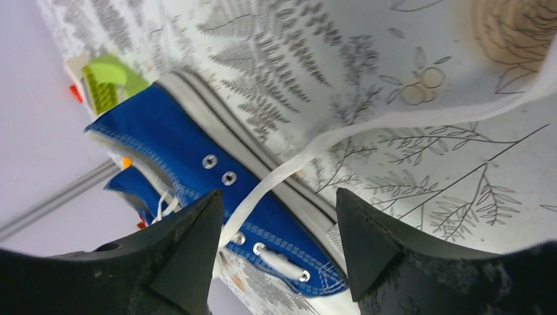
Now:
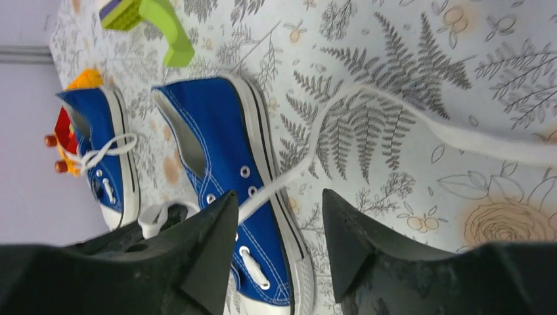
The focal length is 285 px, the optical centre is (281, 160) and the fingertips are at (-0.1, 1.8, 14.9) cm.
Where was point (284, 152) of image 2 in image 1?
[251, 118]
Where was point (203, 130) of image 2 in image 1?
[149, 143]
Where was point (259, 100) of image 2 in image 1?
[196, 82]
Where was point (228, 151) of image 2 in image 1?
[181, 149]
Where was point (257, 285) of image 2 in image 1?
[293, 279]
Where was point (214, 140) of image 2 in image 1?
[163, 147]
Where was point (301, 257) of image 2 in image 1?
[331, 224]
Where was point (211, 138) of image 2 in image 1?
[160, 147]
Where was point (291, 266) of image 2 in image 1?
[323, 242]
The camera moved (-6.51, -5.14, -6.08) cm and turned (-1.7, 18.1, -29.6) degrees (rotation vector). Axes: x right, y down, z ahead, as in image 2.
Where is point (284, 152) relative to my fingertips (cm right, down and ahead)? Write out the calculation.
Match in image 1: (251, 118)
Lens distortion: small
With the camera's turn undone = (251, 118) rotated by (1.7, -18.1, 29.6) degrees = (188, 72)
Parallax in x = 188 − 284 = -96 px
Pixels from centre = 188 − 281 = -93 px
Depth = (focal length × move right − pixels from centre × move ahead) / parallax = (285 × (-6.51) − (-93) × (-6.08)) / (-96) = (-1855.35 − 565.44) / (-96) = -2420.79 / (-96) = 25.2 cm
Right of the camera = (x − centre x) × depth / focal length = (284 − 281) × 25.2 / 285 = 0.3 cm
Down from the camera = (y − centre y) × depth / focal length = (152 − 160) × 25.2 / 285 = -0.7 cm
Offset = (right, down, depth) − fingertips = (0.3, -0.7, 25.2) − (-0.1, 1.8, 14.9) = (0.4, -2.5, 10.3) cm
Between the fingers? no
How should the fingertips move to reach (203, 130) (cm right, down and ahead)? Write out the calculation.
Match in image 1: (149, 143)
Lens distortion: small
With the camera's turn undone = (149, 143) rotated by (1.7, -18.1, 29.6) degrees = (56, 26)
Parallax in x = 56 − 203 = -147 px
Pixels from centre = 56 − 281 = -225 px
Depth = (focal length × move right − pixels from centre × move ahead) / parallax = (285 × (-6.51) − (-225) × (-6.08)) / (-147) = (-1855.35 − 1368) / (-147) = -3223.35 / (-147) = 21.9 cm
Right of the camera = (x − centre x) × depth / focal length = (203 − 281) × 21.9 / 285 = -6.0 cm
Down from the camera = (y − centre y) × depth / focal length = (130 − 160) × 21.9 / 285 = -2.3 cm
Offset = (right, down, depth) − fingertips = (-6.0, -2.3, 21.9) − (-0.1, 1.8, 14.9) = (-5.9, -4.1, 7.0) cm
Between the fingers? no
